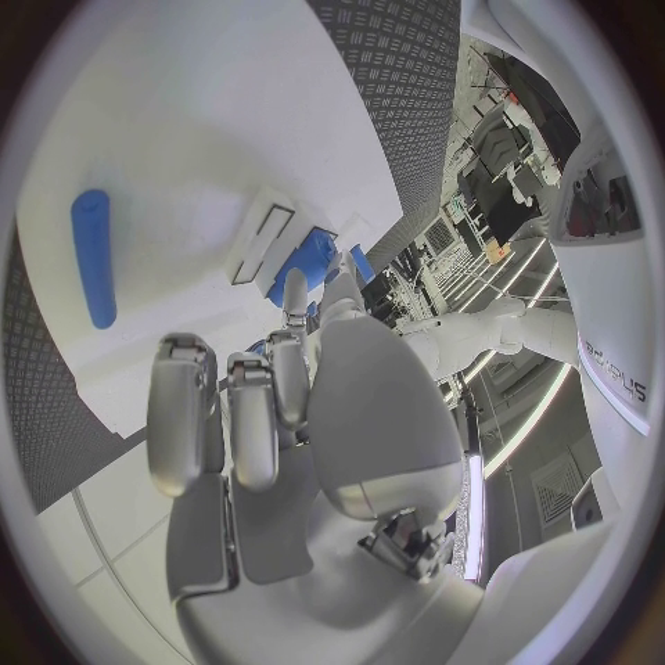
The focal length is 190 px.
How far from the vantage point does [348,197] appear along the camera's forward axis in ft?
0.47

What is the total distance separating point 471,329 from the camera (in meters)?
0.35

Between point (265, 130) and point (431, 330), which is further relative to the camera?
point (431, 330)

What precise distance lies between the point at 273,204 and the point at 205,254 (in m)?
0.05

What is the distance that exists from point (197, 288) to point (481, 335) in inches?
20.36

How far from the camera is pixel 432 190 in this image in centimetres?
27.2

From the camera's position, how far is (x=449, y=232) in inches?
72.41

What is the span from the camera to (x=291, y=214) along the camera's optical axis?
99 mm

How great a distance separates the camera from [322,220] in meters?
0.13

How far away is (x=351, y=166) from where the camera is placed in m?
0.12

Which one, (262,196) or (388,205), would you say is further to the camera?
(388,205)

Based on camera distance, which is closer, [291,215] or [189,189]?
[189,189]

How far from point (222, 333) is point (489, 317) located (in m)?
0.55

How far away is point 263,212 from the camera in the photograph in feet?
0.29

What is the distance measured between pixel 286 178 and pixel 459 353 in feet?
1.37

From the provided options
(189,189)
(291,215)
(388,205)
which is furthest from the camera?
(388,205)

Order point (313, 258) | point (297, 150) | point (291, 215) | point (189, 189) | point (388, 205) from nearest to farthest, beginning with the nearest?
point (189, 189), point (297, 150), point (291, 215), point (313, 258), point (388, 205)

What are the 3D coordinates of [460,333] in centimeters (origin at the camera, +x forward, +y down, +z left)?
(35.1, 0.3, -29.9)

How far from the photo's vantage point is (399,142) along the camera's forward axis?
12.0 cm

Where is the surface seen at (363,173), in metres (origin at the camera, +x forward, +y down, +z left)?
(0.130, -0.103, -0.031)

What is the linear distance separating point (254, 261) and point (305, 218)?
39mm

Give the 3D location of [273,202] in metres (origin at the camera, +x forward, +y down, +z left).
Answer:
(0.085, -0.053, 0.027)

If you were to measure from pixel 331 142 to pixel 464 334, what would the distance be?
41.5 cm
